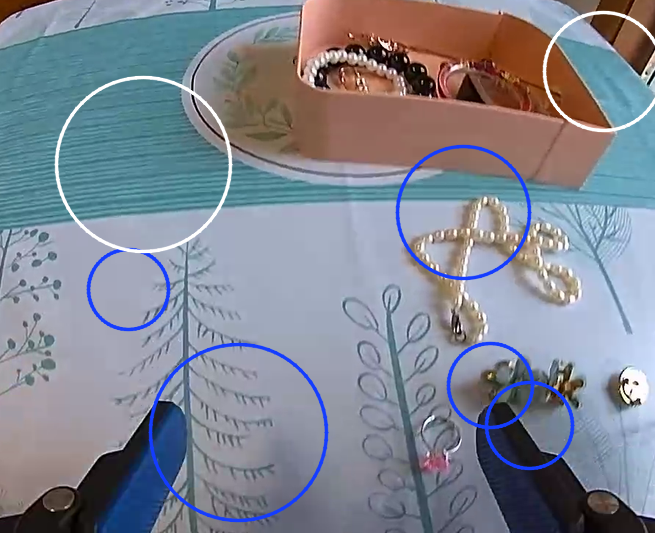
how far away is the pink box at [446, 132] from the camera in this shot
I'd say 8.6 inches.
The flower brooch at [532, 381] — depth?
I'd estimate 6.5 inches.
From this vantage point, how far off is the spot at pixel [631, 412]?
Maybe 6.8 inches.
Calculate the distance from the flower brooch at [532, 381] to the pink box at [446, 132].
It's about 5.1 inches.
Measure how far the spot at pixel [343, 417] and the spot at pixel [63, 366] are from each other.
Just about 4.7 inches.
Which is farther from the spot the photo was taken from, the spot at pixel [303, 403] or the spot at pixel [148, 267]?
The spot at pixel [148, 267], it's more distant.
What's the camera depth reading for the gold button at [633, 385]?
It's 6.9 inches away.
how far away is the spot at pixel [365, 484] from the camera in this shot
Maybe 6.0 inches.
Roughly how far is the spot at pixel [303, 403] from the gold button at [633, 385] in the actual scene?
Somewhere around 6.1 inches.
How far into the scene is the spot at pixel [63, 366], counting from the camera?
Roughly 6.5 inches.
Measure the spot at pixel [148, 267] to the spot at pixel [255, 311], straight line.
About 2.2 inches.
